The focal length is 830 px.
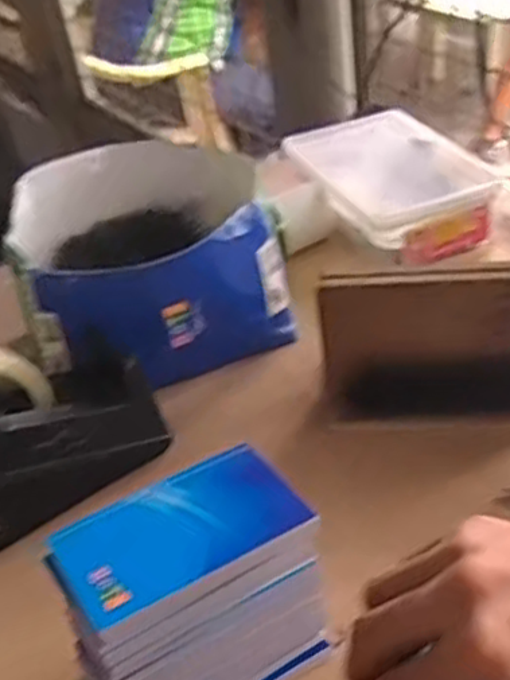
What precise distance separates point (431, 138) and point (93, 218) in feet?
1.319

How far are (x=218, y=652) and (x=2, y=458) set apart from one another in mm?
224

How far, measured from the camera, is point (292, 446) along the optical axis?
0.695 meters

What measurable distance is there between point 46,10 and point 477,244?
153.0 centimetres

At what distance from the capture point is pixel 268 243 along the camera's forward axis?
29.21 inches

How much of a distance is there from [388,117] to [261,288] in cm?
42.1

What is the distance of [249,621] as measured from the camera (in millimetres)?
467

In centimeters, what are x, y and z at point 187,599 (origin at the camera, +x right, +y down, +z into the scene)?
(-3.7, 14.1, 43.8)

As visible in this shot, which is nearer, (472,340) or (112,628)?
(112,628)

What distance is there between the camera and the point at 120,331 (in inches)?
27.54

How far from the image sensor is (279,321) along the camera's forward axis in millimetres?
766

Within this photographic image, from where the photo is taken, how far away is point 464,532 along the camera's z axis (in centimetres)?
31.1

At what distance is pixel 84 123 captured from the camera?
7.143 feet

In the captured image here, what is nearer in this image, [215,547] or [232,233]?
[215,547]

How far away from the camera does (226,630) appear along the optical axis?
1.506 feet

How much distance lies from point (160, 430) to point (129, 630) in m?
0.263

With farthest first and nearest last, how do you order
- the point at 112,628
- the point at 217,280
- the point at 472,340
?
the point at 217,280 > the point at 472,340 > the point at 112,628

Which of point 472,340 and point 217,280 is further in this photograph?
point 217,280

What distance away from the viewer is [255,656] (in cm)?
47.6

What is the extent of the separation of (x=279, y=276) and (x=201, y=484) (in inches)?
11.78

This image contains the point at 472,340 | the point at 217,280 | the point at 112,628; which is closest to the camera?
the point at 112,628

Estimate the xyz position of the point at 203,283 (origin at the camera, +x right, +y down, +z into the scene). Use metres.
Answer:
(-0.042, -0.044, 0.705)

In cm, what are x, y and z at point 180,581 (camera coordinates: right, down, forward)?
(-4.1, 13.1, 43.9)
